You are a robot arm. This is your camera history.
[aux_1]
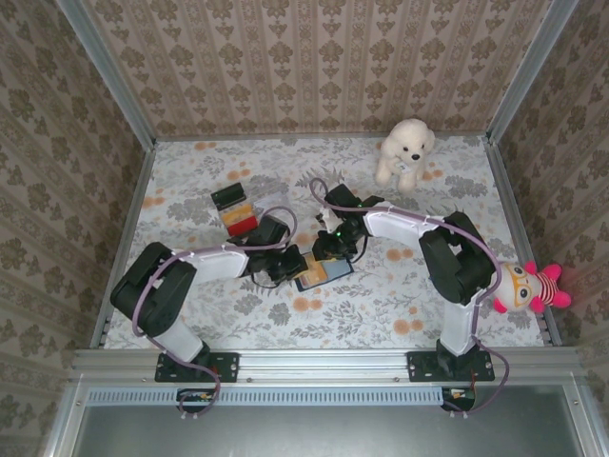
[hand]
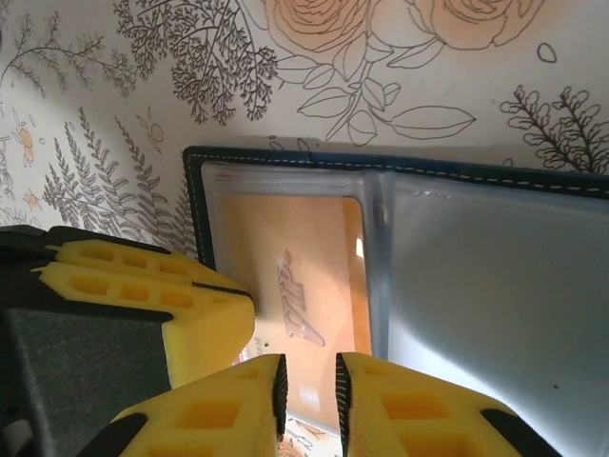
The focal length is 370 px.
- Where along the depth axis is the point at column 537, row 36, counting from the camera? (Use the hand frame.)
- 77 millimeters.
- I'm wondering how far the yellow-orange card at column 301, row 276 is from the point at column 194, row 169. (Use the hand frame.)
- 60 millimeters.
